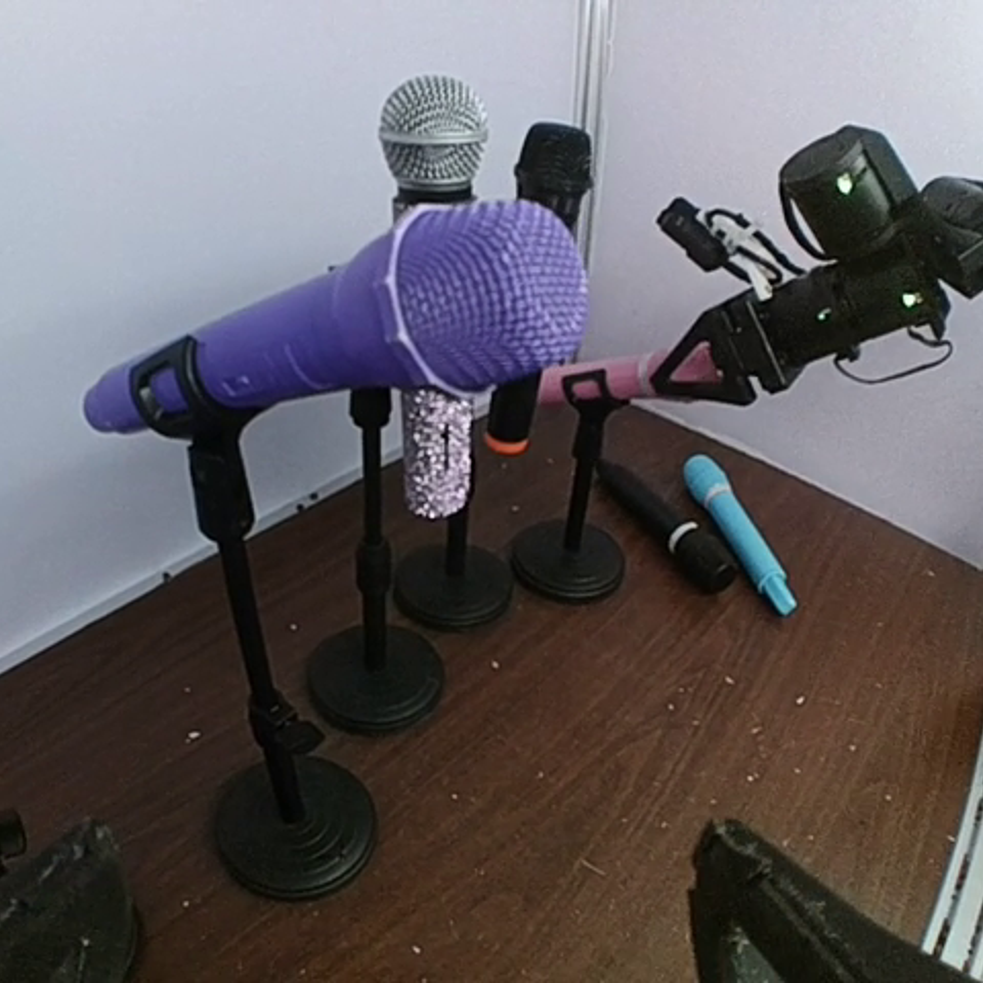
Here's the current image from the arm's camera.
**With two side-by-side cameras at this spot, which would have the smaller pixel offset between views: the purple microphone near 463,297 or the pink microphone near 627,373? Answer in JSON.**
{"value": "the pink microphone"}

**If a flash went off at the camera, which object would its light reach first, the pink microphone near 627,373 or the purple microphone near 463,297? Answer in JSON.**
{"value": "the purple microphone"}

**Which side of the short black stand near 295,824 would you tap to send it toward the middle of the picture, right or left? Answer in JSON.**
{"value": "left"}

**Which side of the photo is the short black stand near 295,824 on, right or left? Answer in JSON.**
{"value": "left"}

